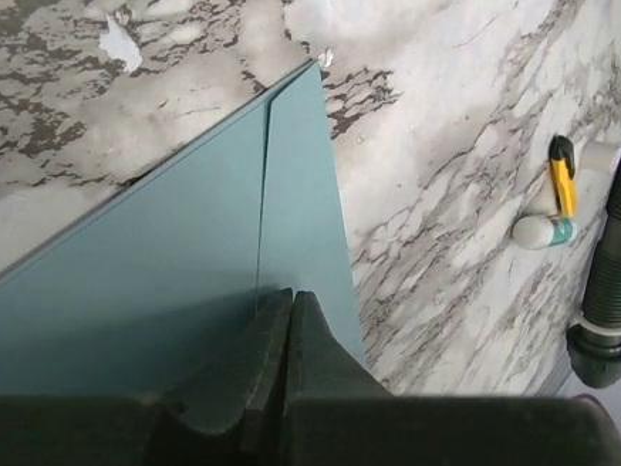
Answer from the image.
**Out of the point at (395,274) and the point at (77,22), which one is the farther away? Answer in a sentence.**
The point at (395,274) lies farther out.

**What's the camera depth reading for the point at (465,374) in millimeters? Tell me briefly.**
Around 337mm.

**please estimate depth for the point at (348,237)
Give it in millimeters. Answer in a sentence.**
The point at (348,237) sits about 171mm away.

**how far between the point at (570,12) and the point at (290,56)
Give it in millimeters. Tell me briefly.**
~193mm

